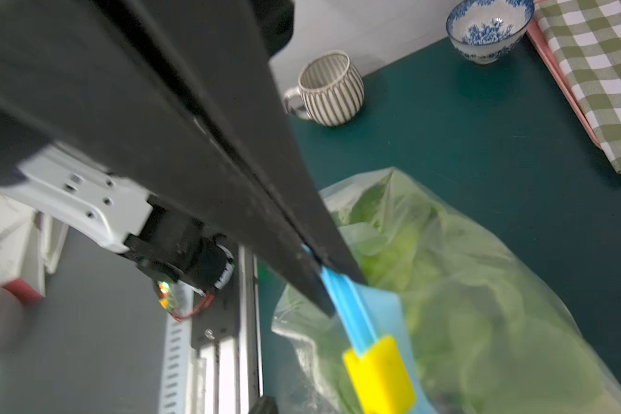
Side to side, the width of the striped mug at (330,87) is about 11.6 cm.
The camera depth at the blue-patterned bowl at (489,25) is 50.4 cm.
